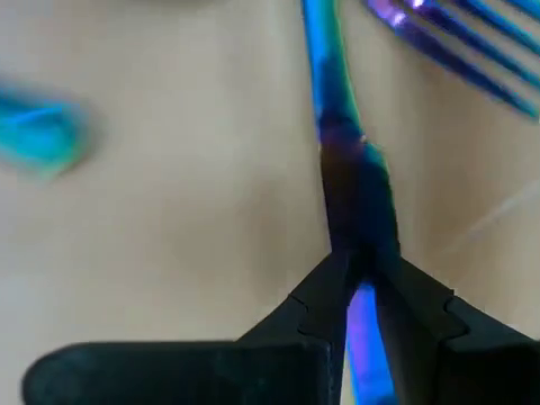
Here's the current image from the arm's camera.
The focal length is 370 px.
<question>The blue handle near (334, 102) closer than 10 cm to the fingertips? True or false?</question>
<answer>true</answer>
